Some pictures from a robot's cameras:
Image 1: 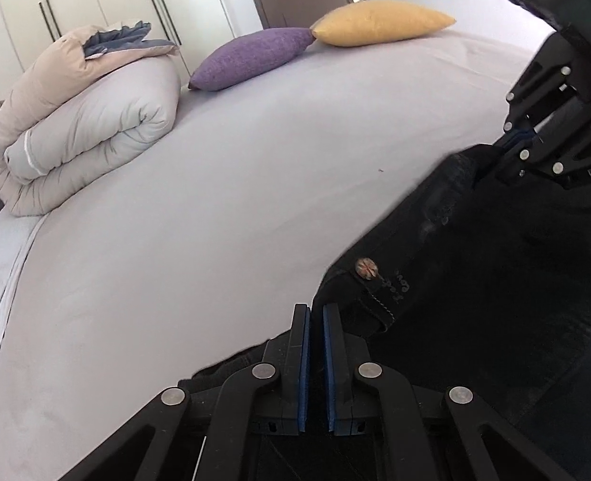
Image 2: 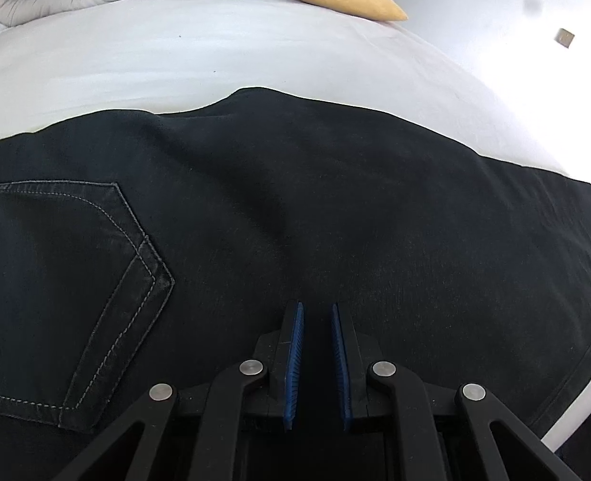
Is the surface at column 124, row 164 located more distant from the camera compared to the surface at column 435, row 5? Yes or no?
no
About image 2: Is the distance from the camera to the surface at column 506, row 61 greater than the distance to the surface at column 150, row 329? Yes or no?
yes
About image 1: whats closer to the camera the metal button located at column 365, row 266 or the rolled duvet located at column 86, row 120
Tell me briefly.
The metal button is closest.
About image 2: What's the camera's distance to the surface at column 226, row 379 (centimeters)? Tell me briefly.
It's roughly 7.0 centimeters from the lens.
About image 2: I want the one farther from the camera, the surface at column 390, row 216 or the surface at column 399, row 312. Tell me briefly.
The surface at column 390, row 216, I'd say.
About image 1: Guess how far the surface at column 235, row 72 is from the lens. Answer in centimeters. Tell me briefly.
Approximately 86.6 centimeters.
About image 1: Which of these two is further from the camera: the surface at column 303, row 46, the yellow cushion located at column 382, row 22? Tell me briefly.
It would be the surface at column 303, row 46.
